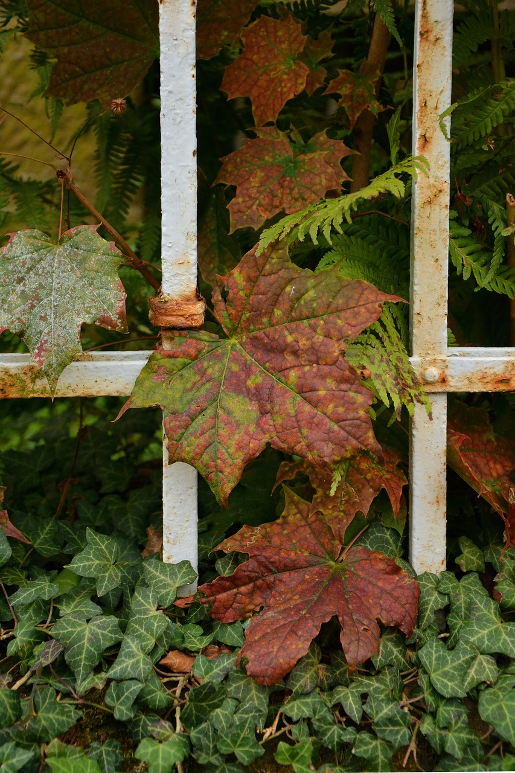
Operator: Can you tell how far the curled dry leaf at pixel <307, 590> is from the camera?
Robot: 50.0 centimeters from the camera.
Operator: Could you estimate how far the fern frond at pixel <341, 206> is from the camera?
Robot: Estimated at 47.9 centimeters.
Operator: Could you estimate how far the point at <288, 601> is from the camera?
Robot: 49.5 centimeters from the camera.
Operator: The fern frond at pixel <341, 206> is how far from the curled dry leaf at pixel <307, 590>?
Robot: It's about 23.4 centimeters.
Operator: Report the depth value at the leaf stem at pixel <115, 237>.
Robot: About 54.5 centimeters from the camera.
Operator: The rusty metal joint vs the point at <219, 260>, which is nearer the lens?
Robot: The closer one is the rusty metal joint.
